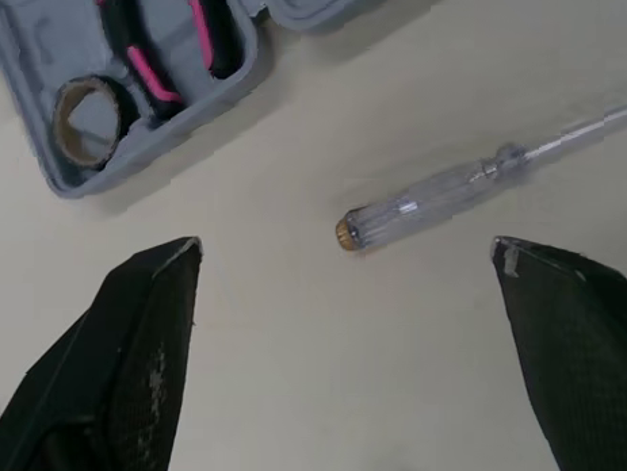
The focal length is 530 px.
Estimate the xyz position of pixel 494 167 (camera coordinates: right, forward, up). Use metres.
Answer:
(0.062, 0.182, 0.024)

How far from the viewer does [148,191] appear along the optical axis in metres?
0.23

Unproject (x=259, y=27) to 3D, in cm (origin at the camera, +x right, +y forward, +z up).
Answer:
(-2.1, 19.8, 7.9)

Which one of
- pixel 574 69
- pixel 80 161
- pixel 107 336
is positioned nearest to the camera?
pixel 107 336

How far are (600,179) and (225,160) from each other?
13.7cm

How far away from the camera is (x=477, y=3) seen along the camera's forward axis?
0.18 metres

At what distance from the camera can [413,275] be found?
0.20 m

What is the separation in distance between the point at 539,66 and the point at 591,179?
0.133 feet

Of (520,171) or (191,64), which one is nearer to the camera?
(520,171)

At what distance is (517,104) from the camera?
17.8 centimetres

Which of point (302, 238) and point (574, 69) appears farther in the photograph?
point (302, 238)

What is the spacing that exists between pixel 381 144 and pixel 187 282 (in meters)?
0.12

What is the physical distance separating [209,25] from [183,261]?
0.14 meters

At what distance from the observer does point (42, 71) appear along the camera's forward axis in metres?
0.24

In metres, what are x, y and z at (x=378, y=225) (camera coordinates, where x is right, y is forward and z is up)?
(0.024, 0.197, 0.004)

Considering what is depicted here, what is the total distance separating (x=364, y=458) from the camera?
0.21m

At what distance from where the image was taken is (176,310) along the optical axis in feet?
0.27

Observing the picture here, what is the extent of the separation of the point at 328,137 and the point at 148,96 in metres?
0.07

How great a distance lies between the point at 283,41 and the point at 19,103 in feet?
0.41

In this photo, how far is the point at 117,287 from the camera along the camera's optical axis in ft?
0.25

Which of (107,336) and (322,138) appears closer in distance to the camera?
(107,336)

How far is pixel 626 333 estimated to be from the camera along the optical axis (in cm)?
6.7

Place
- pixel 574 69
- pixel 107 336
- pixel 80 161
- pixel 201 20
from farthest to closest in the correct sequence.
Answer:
pixel 80 161, pixel 201 20, pixel 574 69, pixel 107 336
